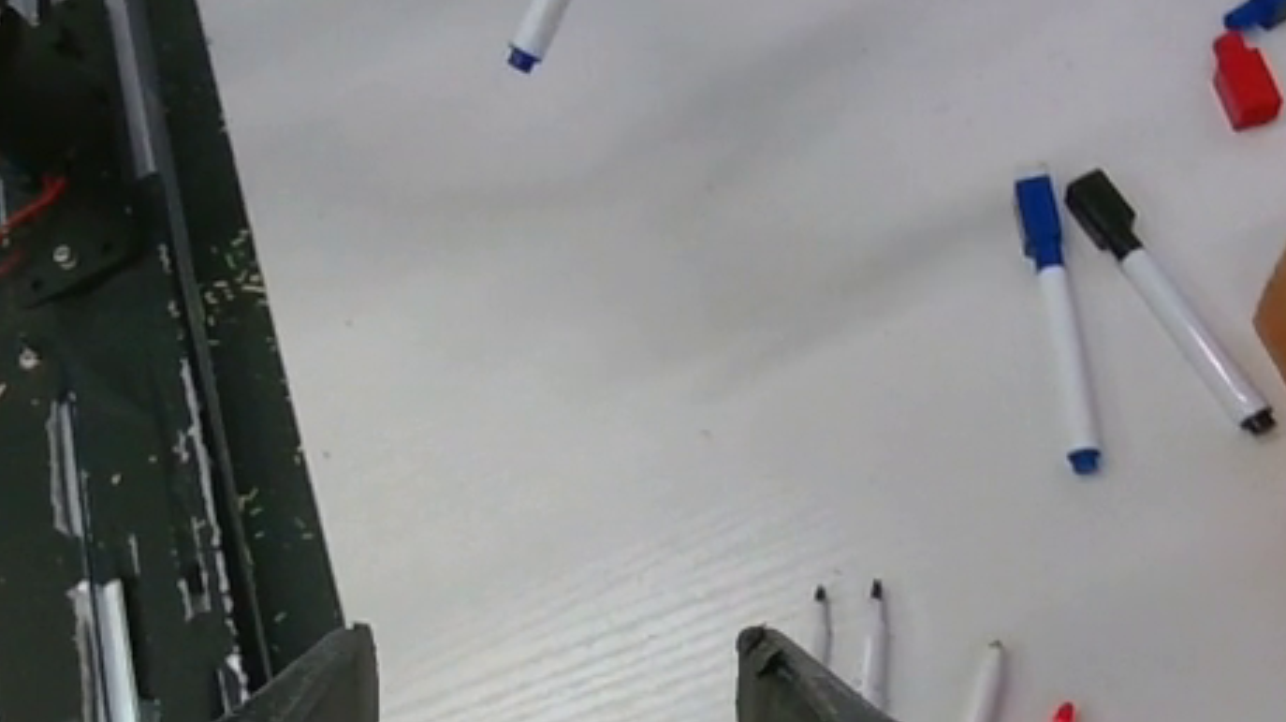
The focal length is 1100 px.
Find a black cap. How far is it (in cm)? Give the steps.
Location: (1096, 203)
Endpoints: (1077, 178), (1132, 252)
Size in pixels = √((1132 - 1077)² + (252 - 178)²) = 92 px
True size ≈ 3.2 cm
Depth = focal length × true size / size in pixels = 1100 × 3.2 / 92 = 38.3 cm
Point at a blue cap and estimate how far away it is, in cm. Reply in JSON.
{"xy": [1034, 195], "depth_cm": 36.9}
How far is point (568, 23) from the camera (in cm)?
48.1
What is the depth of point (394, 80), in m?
0.504
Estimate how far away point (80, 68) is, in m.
0.550
